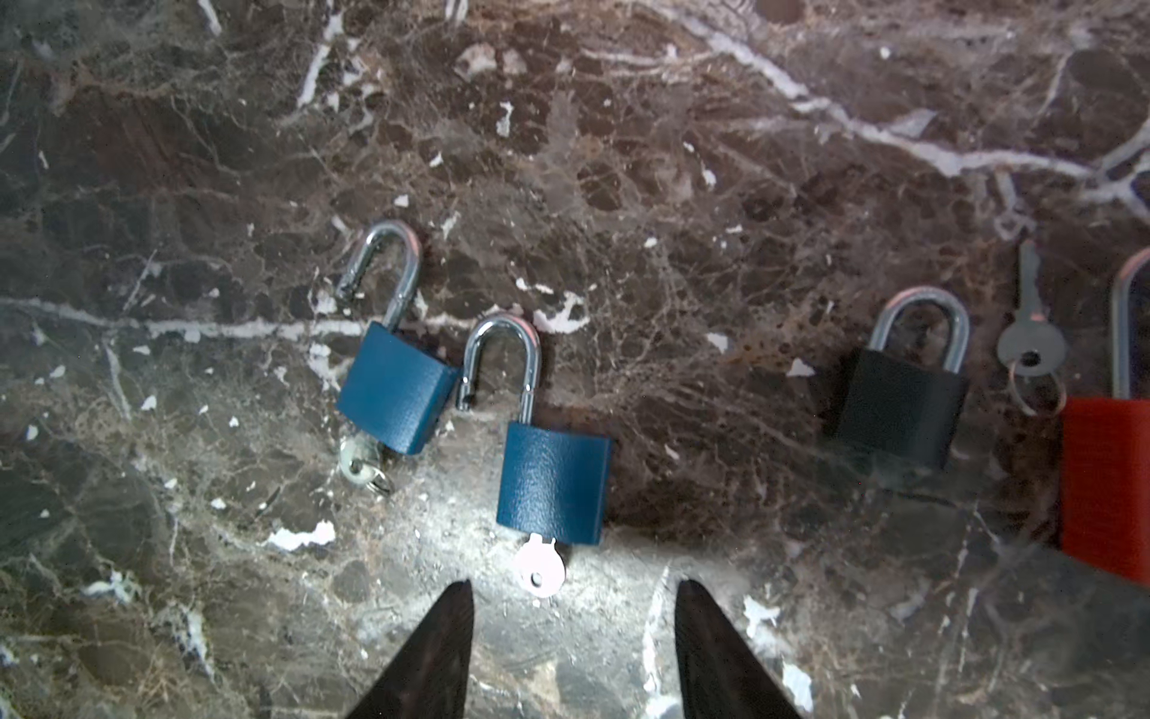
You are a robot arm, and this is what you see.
Want the black padlock farther from the image centre? Push it from which side, left or right? -> Left
Someone sees this photo directly on a screen. Which half, left or right, should they look at to find the loose key @ (x=1031, y=336)? -> Right
Pulling the black padlock to centre it in the picture: is the leading edge its left or right side? -> Left
